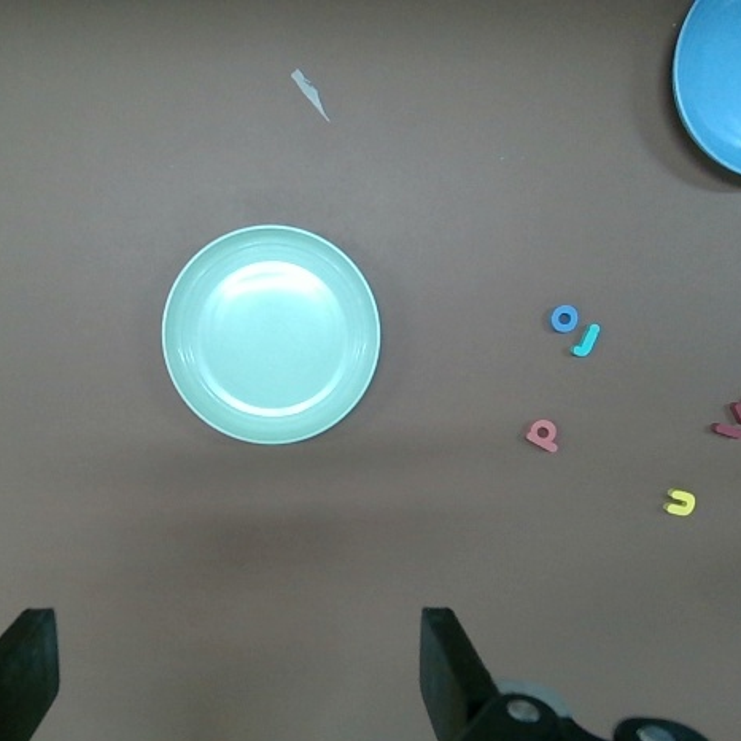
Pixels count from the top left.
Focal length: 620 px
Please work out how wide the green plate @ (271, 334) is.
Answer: Best guess: 19.6 cm.
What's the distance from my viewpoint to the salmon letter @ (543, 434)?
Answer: The salmon letter @ (543, 434) sits about 58.7 cm away.
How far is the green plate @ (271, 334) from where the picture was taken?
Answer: Roughly 57.6 cm from the viewpoint.
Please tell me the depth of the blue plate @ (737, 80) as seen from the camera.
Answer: The depth is 54.4 cm.
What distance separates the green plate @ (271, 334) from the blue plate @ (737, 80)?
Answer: ~47.2 cm
